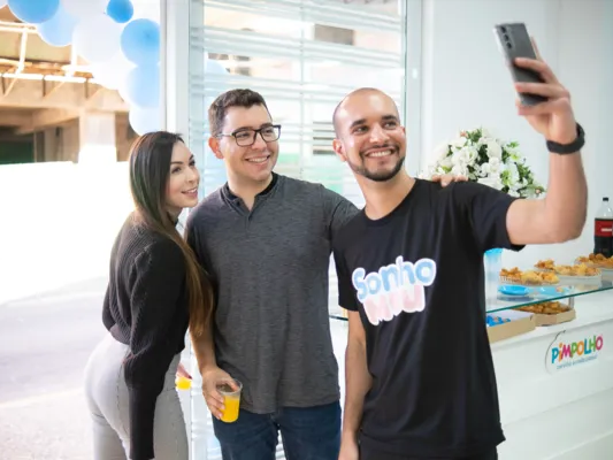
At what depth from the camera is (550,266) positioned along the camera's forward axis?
3240 millimetres

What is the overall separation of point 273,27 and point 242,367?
208cm

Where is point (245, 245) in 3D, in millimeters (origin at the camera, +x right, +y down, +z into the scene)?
(-180, 46, 2087)

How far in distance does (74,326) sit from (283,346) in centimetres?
574

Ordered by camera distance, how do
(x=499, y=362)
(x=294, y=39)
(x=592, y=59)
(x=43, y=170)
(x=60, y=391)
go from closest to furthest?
(x=499, y=362) → (x=294, y=39) → (x=592, y=59) → (x=60, y=391) → (x=43, y=170)

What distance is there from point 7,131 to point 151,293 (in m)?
4.66

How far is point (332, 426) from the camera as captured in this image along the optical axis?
2.13m

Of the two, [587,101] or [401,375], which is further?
[587,101]

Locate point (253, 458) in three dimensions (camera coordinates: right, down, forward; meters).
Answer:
(-0.16, 0.68, 2.10)

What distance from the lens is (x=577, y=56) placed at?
189 inches

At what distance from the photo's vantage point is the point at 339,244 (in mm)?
1720

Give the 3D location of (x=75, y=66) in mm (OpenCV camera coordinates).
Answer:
(-1383, -980, 4222)

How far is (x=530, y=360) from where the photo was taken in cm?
287

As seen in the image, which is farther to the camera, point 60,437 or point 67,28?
point 60,437

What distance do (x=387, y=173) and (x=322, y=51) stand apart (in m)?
2.27

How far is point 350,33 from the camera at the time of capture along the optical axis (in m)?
3.94

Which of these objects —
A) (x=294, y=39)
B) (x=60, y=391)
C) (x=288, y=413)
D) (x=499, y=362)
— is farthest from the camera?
(x=60, y=391)

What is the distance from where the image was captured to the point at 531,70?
0.91 m

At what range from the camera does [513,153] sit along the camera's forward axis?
2.54 metres

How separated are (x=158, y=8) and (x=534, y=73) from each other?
8.59ft

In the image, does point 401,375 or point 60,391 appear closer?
point 401,375

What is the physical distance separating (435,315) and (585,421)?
214cm

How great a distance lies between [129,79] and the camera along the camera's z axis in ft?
10.5
